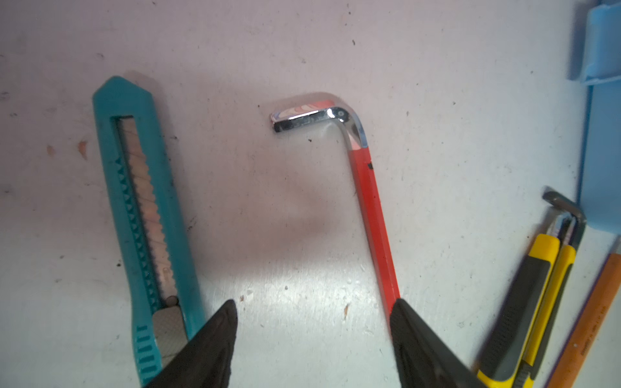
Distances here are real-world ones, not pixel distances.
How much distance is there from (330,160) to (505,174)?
0.442 feet

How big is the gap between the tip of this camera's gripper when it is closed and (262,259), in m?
0.04

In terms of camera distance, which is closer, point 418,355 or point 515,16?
point 418,355

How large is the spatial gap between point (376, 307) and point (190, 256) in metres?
0.12

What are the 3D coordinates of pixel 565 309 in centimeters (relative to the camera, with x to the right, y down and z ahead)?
(21.9, 9.6, 18.7)

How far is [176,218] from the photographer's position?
10.6 centimetres

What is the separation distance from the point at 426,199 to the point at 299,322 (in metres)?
0.11

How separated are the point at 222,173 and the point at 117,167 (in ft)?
0.15

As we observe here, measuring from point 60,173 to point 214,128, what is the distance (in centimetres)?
7.2

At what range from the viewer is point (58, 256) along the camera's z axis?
10.5cm

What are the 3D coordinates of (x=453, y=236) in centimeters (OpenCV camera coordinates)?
(10.1, 3.1, 15.5)

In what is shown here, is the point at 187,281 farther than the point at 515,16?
No

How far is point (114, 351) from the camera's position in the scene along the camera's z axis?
0.374ft

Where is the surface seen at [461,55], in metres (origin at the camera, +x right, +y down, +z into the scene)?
(0.098, -0.084, 0.143)

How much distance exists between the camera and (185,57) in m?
0.11

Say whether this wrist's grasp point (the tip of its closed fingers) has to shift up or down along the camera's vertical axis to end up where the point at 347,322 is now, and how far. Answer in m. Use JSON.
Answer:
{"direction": "down", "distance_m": 0.030}

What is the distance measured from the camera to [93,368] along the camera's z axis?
112mm

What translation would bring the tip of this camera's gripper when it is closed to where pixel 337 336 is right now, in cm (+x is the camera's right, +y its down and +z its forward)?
(1.7, 3.8, 4.7)

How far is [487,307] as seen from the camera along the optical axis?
16.7 centimetres

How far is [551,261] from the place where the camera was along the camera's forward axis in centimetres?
16.0

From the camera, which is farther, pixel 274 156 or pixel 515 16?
pixel 515 16

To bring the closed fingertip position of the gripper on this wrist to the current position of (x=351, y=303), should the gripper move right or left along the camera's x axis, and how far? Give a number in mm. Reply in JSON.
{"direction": "right", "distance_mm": 26}

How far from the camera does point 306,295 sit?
0.441 feet

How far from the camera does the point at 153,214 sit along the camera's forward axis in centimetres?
10.6

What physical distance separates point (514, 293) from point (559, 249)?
4.9 centimetres

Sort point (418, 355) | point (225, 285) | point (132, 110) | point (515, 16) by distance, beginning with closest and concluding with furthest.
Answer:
1. point (418, 355)
2. point (132, 110)
3. point (225, 285)
4. point (515, 16)

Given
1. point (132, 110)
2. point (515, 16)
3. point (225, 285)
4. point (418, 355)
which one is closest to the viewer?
point (418, 355)
